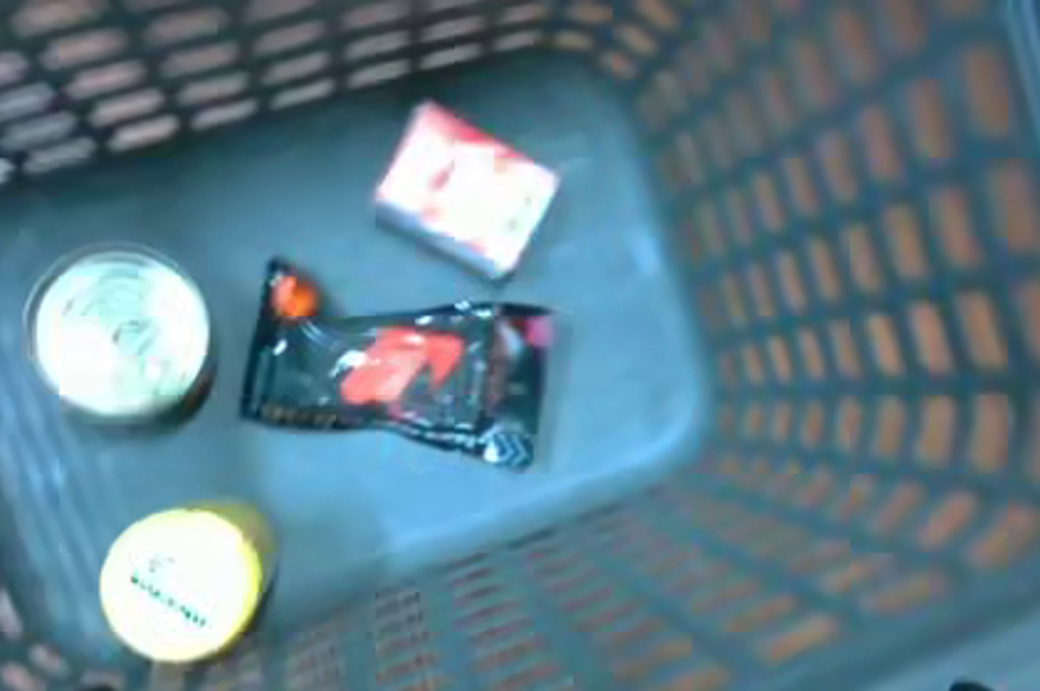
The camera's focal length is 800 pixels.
Tell me the width of the small red box in the real world. Report lengths in centimeters. Tell me briefly.

Somewhere near 7.4 centimeters.

Tell me the width of the yellow-lidded tub in the real world. Report lengths in centimeters. Tell me briefly.

Somewhere near 6.2 centimeters.

Give the 3D distance separating the yellow-lidded tub at (184,583) and the silver can at (117,329). Report lengths in centimeters. Tell me briefly.

approx 12.5 centimeters

